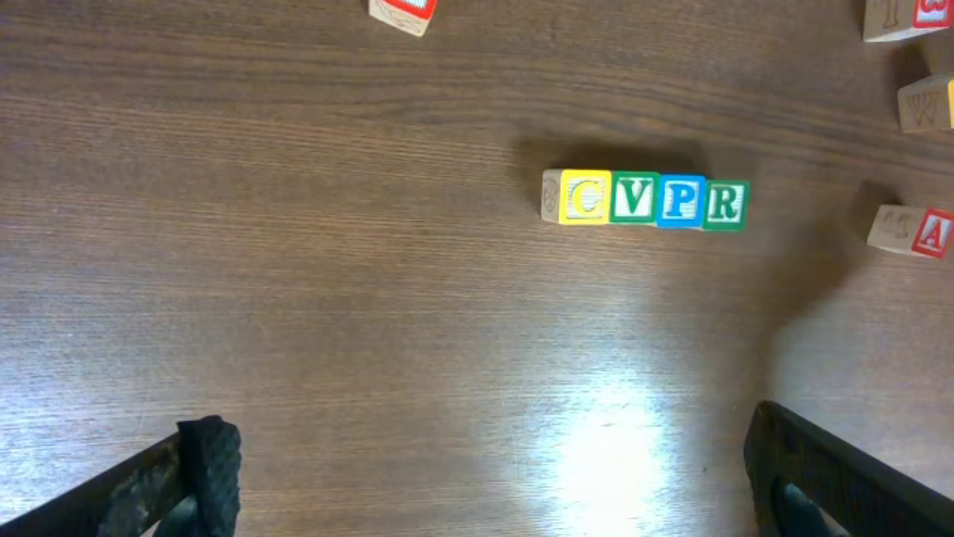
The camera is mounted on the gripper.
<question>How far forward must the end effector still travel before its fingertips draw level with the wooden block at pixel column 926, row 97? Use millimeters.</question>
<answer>267 mm</answer>
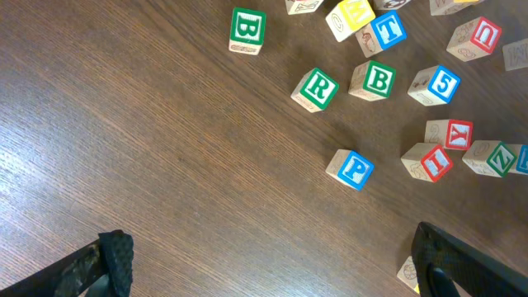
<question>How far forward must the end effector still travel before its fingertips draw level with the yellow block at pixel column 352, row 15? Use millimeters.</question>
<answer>217 mm</answer>
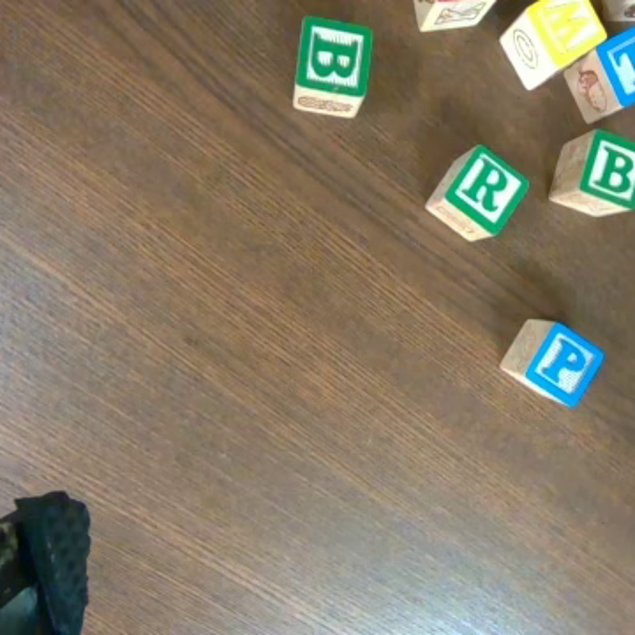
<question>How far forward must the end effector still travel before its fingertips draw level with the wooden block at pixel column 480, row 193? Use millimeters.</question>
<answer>182 mm</answer>
